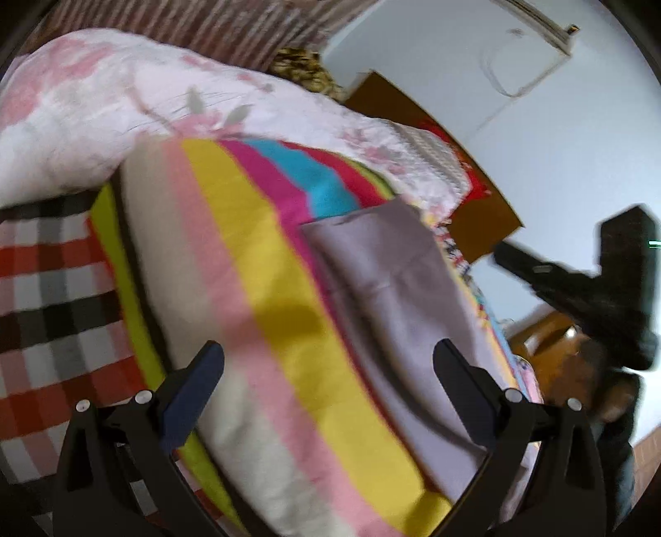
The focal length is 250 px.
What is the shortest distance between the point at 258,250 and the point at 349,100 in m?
1.92

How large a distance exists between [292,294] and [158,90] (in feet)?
1.34

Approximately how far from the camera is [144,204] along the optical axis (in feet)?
0.56

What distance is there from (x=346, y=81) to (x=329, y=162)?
6.117 ft

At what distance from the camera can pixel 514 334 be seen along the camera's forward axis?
1.34 m

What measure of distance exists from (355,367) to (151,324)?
156mm

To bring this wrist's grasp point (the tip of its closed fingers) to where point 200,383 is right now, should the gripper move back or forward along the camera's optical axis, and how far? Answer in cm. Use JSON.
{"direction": "back", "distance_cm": 5.0}

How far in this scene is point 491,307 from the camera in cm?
143.9

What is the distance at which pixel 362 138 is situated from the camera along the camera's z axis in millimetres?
1116

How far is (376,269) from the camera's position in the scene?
19.8 cm

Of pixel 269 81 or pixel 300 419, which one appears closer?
pixel 300 419

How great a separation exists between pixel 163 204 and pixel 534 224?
1.74 meters

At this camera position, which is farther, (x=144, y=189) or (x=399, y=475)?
(x=144, y=189)

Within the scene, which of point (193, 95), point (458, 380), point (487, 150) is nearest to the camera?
point (458, 380)

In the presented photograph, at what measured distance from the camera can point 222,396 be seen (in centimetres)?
12.5

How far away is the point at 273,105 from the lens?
44.0cm

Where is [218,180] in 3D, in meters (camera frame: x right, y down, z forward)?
(-0.093, -0.078, 0.192)

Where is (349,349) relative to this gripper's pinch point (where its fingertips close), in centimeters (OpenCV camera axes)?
(1.5, 1.7, 3.7)

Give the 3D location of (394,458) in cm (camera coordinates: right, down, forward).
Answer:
(4.4, 12.6, 13.5)

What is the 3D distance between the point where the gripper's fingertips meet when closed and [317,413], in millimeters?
48

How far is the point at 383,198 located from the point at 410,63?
1776mm

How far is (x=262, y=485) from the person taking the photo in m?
0.10

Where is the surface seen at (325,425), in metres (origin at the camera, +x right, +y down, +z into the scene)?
(-0.002, 0.089, 0.130)

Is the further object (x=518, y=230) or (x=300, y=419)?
(x=518, y=230)

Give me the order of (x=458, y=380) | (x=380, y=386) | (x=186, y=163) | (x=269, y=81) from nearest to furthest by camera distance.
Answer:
(x=458, y=380)
(x=380, y=386)
(x=186, y=163)
(x=269, y=81)

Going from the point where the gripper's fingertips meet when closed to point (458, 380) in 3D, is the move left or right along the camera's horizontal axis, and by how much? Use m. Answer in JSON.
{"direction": "right", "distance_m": 0.049}

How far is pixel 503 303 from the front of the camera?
54.48 inches
